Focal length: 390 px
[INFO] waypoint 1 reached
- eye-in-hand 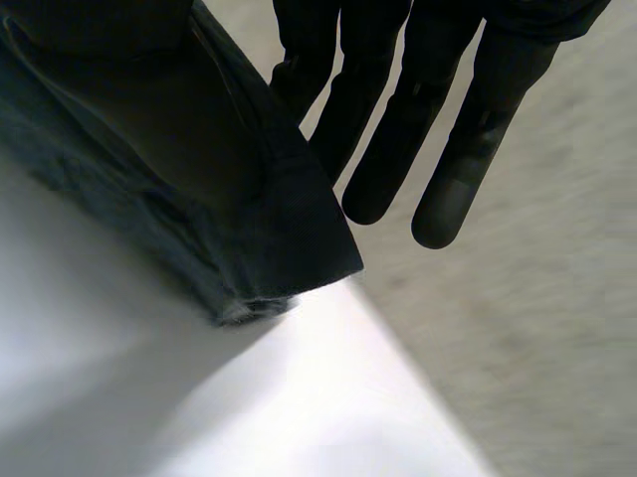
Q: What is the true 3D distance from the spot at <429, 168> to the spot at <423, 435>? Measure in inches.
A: 16.6 inches
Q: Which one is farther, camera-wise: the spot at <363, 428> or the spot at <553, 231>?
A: The spot at <553, 231>
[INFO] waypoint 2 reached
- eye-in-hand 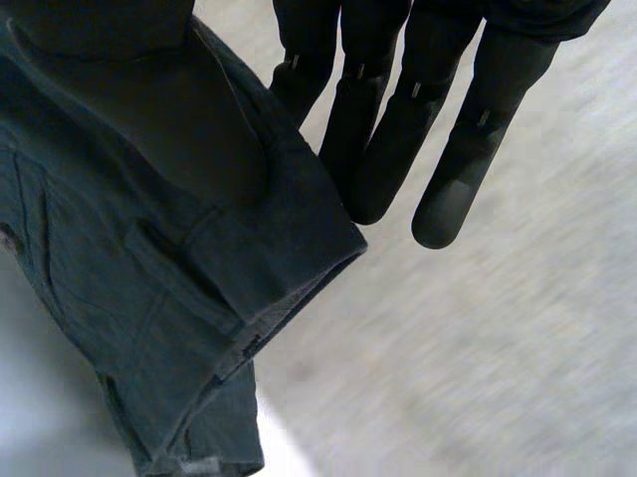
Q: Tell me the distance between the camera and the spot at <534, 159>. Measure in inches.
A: 19.5 inches
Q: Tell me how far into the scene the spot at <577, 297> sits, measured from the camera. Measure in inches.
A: 18.1 inches
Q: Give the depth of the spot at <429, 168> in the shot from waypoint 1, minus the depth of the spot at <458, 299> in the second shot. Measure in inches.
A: 7.3 inches
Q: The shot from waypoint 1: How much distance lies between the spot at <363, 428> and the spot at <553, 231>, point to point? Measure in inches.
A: 16.3 inches
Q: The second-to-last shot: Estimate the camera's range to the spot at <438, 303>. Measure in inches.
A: 26.7 inches
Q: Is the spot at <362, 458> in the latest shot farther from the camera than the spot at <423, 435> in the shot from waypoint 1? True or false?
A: False
